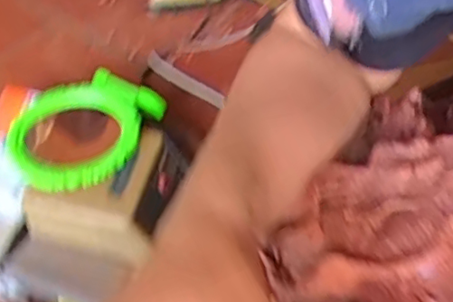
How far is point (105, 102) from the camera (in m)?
0.59
